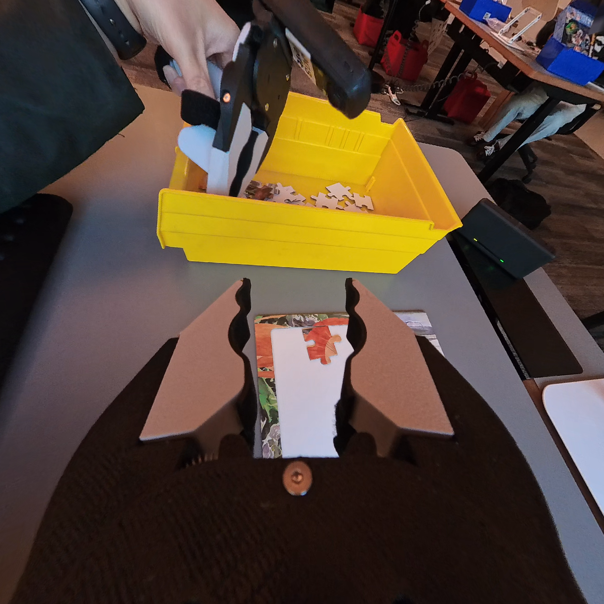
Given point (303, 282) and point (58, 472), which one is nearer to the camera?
point (58, 472)

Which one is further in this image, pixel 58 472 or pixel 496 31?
pixel 496 31

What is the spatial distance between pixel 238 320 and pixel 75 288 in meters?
0.232

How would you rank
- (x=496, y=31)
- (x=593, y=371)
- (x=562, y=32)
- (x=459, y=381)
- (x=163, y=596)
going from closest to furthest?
(x=163, y=596)
(x=459, y=381)
(x=593, y=371)
(x=562, y=32)
(x=496, y=31)

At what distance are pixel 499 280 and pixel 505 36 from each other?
2.372m

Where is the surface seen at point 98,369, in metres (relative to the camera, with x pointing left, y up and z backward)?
(0.168, -0.055, -0.209)

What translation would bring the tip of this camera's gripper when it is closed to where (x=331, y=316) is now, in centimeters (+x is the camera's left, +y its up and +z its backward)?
(-3.5, -2.9, -13.5)

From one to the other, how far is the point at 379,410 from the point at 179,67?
295 mm

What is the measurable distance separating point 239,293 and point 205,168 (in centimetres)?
17.3

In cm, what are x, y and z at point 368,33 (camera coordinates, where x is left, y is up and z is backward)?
(-83.4, 338.0, -319.0)

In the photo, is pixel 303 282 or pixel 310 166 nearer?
pixel 303 282

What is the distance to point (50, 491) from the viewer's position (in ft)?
0.550

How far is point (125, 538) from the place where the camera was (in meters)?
0.043

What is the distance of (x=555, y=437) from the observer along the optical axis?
11.09 inches

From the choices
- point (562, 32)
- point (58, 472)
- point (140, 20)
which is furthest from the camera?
point (562, 32)

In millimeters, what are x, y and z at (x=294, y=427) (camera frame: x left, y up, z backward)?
(6, -110, -222)

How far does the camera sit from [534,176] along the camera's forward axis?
2.458 meters

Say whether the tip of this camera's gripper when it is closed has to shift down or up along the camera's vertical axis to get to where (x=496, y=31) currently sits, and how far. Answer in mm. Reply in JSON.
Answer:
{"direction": "up", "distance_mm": 1809}

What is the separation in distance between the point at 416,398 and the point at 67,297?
0.970ft

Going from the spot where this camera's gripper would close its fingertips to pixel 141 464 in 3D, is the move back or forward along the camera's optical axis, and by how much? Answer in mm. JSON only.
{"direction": "back", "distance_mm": 97}

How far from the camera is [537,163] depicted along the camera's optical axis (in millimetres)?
2658

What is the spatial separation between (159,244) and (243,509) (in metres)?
0.297

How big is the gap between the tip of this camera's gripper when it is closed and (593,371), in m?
0.451

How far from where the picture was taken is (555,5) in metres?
1.389

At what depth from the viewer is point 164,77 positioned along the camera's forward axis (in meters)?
0.236

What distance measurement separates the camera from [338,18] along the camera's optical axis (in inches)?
145.44

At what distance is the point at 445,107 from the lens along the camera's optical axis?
2.718m
